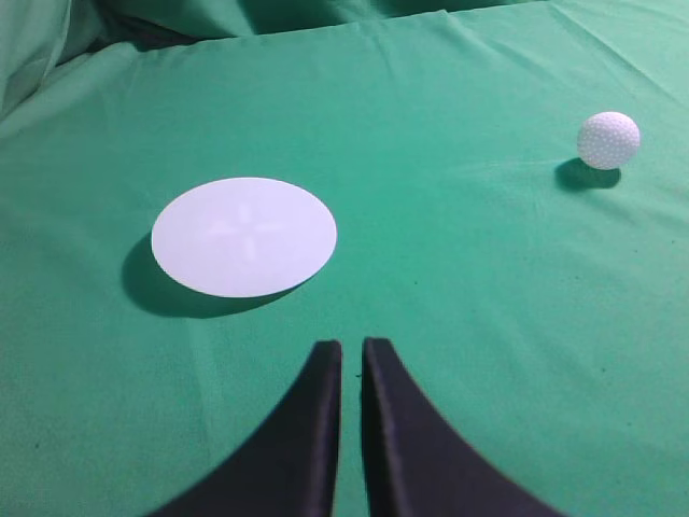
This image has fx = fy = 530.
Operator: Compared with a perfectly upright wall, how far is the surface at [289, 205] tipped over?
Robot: 84°.
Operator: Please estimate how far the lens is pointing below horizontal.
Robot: 42°.
